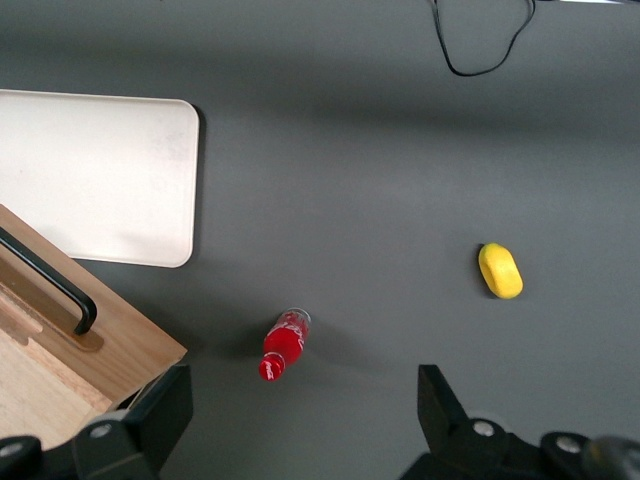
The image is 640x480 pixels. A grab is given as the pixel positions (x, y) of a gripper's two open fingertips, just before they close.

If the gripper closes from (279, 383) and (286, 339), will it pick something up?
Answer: Yes

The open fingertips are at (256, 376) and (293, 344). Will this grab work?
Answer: Yes

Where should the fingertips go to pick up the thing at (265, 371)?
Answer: [[257, 350], [293, 369]]

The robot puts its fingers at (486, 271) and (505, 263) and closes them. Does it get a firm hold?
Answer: No

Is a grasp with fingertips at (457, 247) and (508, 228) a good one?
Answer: No

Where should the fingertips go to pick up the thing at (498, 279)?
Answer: [[473, 279], [519, 261]]

